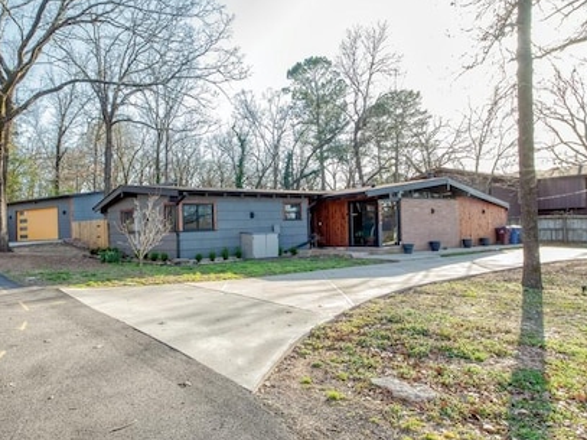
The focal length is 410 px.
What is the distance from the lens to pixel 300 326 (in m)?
5.48

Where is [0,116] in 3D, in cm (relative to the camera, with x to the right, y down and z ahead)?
(-1105, -393, 1433)

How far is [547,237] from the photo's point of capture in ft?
74.5

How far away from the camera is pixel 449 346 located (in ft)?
15.4

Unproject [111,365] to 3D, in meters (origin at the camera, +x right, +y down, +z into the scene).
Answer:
(-1.79, 1.43, 3.87)

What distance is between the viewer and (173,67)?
44.5ft

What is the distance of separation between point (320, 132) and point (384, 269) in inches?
700

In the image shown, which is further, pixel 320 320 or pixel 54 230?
pixel 54 230

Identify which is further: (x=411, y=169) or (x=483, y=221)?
(x=411, y=169)

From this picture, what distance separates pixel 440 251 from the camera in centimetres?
1757

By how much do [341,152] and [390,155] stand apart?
12.5 ft

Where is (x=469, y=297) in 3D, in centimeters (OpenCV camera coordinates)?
(301, 136, 764)

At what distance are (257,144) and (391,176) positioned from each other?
1040 centimetres

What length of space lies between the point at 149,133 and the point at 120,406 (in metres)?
31.7

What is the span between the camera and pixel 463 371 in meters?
4.04

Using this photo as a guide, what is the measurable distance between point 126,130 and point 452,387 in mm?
31721

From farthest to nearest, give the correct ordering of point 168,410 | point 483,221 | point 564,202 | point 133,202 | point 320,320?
point 564,202
point 483,221
point 133,202
point 320,320
point 168,410

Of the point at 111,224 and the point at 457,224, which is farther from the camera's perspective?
the point at 457,224

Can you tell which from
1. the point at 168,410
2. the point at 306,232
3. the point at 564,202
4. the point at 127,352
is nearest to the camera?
the point at 168,410

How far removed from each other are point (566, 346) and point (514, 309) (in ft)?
6.28

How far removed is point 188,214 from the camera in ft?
45.2

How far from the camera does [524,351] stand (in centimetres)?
465

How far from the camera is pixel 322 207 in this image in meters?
19.2
